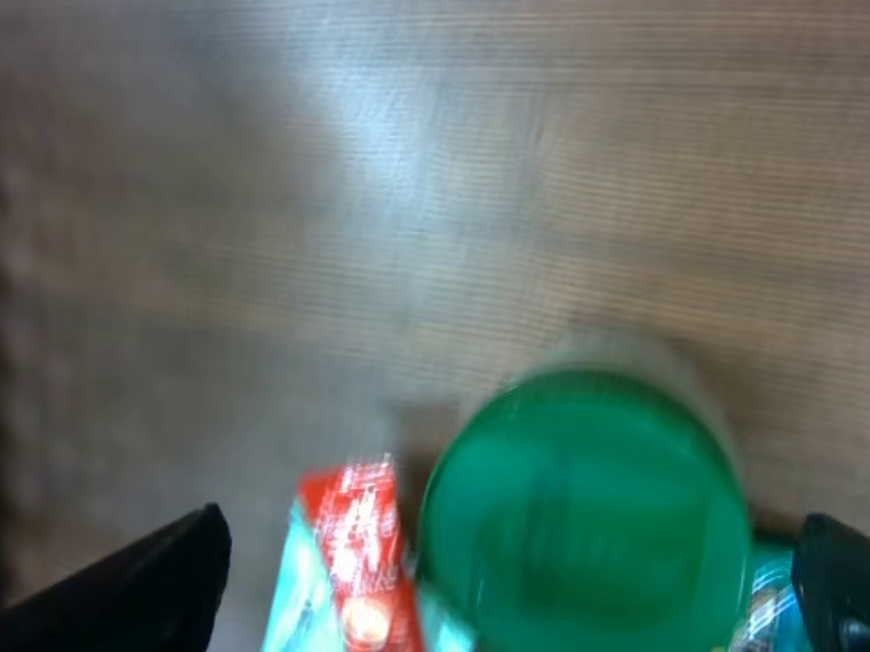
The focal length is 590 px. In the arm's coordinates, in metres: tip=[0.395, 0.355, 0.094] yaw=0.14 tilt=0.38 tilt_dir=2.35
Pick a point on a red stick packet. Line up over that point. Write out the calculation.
Red stick packet: at (348, 495)
Spot straight below the gripper: (536, 487)
Offset right in the image ≈ -0.073 m
Offset up in the image ≈ -0.034 m
Image right, in the arm's axes = (cos(yaw), sin(yaw)) = (cos(0.14), sin(0.14)) = (0.990, 0.140)
Image up, in the arm's axes = (-sin(yaw), cos(yaw)) = (-0.140, 0.990)
Move = offset right * image right + offset up * image up = -0.073 * (0.990, 0.140) + (-0.034) * (-0.140, 0.990) = (-0.068, -0.044) m
Target = tip + move = (0.395, 0.355) + (-0.068, -0.044) = (0.327, 0.311) m
Length of the move = sqrt((-0.068)^2 + (-0.044)^2) = 0.081 m
Lined up before the move (within 0.02 m)? 0.081 >= 0.02, so no
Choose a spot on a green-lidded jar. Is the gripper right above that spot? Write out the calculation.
Green-lidded jar: at (586, 524)
Spot straight below the gripper: (536, 487)
Offset right in the image ≈ 0.010 m
Offset up in the image ≈ -0.006 m
Image right, in the arm's axes = (cos(yaw), sin(yaw)) = (cos(0.14), sin(0.14)) = (0.990, 0.140)
Image up, in the arm's axes = (-sin(yaw), cos(yaw)) = (-0.140, 0.990)
Move = offset right * image right + offset up * image up = 0.010 * (0.990, 0.140) + (-0.006) * (-0.140, 0.990) = (0.011, -0.005) m
Target = tip + move = (0.395, 0.355) + (0.011, -0.005) = (0.406, 0.350) m
Length of the move = sqrt(0.011^2 + (-0.005)^2) = 0.012 m
Lined up (within 0.02 m)? 0.012 < 0.02, so yes
